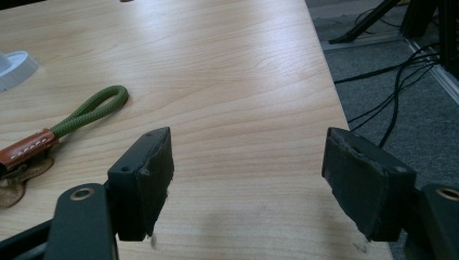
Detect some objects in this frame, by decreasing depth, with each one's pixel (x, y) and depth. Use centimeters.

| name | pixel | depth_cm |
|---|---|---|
| black metal stand | [348, 35] | 121.7 |
| black metal stand | [419, 13] | 108.2 |
| black cable | [379, 72] | 105.8 |
| black cable | [397, 87] | 98.3 |
| black cable | [382, 105] | 93.9 |
| white plastic object | [15, 67] | 25.7 |
| green cord leather keychain | [26, 159] | 15.3 |

